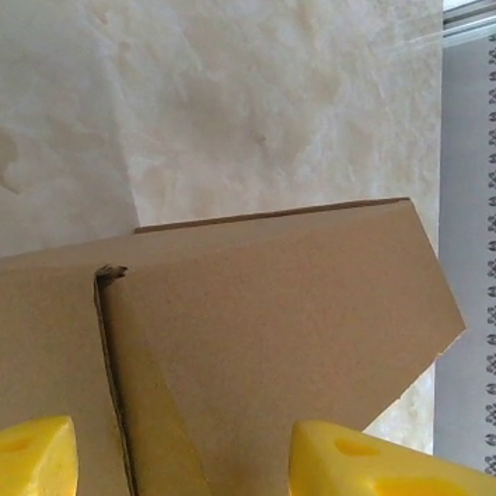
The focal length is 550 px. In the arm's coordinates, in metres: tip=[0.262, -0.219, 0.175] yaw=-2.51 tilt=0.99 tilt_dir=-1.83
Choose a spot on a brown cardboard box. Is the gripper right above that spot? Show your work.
Brown cardboard box: pixel (230, 329)
Going straight down, the gripper lands at: (107, 427)
Offset right in the image ≈ 0.024 m
Offset up in the image ≈ 0.019 m
Image right, in the arm's axes = (cos(yaw), sin(yaw)) = (cos(-2.51), sin(-2.51)) = (-0.807, -0.590)
Image up, in the arm's axes = (-sin(yaw), cos(yaw)) = (0.590, -0.807)
Move = offset right × image right + offset up × image up = 0.024 × (-0.807, -0.590) + 0.019 × (0.590, -0.807) = (-0.008, -0.029) m
New position = tip + move = (0.262, -0.219) + (-0.008, -0.029) = (0.254, -0.248) m
Distance to move = √((-0.008)² + (-0.029)²) = 0.030 m
Lined up (within 0.02 m)? 0.030 ≥ 0.02, so no
